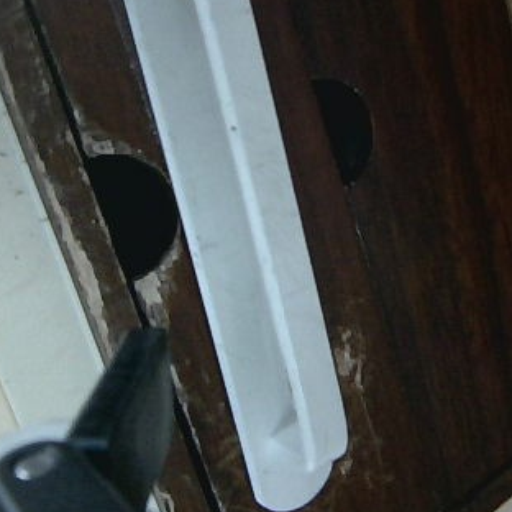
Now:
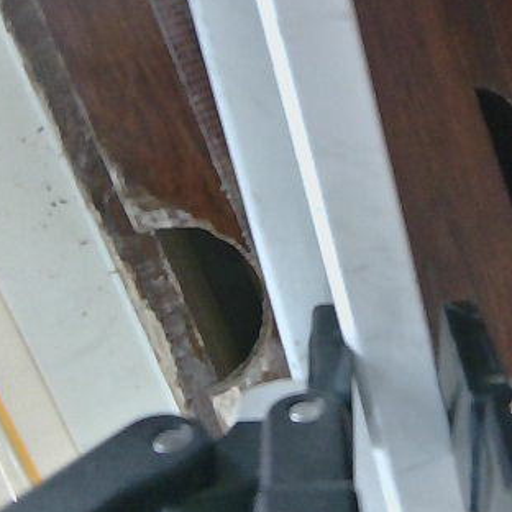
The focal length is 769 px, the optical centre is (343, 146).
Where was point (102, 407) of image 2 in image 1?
[27, 344]
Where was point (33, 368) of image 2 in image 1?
out of view
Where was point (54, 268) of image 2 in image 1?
out of view
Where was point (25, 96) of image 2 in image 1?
out of view
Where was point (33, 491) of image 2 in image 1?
on the gripper
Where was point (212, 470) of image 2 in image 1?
on the gripper
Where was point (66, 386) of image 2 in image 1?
out of view
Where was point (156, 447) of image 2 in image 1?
on the gripper
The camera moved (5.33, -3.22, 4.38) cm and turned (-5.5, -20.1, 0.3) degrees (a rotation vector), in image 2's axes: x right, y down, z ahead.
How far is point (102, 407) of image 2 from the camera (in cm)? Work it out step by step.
In image 1: (27, 344)
Lens distortion: small
Corrected for the turn = (27, 344) rotated by (5.5, 20.1, -0.3) degrees = (317, 256)
Parallax in x = 317 − 102 = 215 px
Pixels from centre = 317 − 343 = -26 px
Depth = (focal length × move right − pixels from centre × move ahead) / parallax = (769 × 5.33 − (-26) × 4.38) / 215 = (4098.77 − (-113.88)) / 215 = 4212.65 / 215 = 19.6 cm
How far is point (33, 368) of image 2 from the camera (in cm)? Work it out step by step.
In image 1: out of view, so can't triangulate
Depth by eye ≈ 19.1 cm
